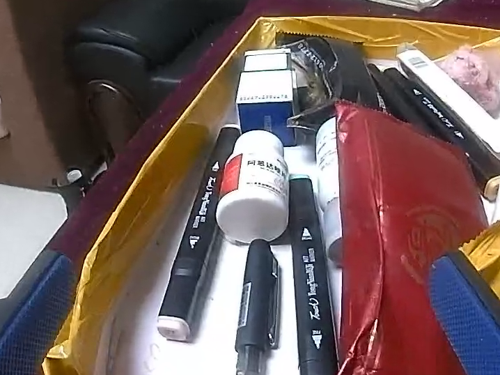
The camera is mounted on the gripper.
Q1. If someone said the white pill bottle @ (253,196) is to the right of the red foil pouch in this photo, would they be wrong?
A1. yes

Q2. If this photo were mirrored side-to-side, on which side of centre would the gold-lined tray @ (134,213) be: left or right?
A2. right

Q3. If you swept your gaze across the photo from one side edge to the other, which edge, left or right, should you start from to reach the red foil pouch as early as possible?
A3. right

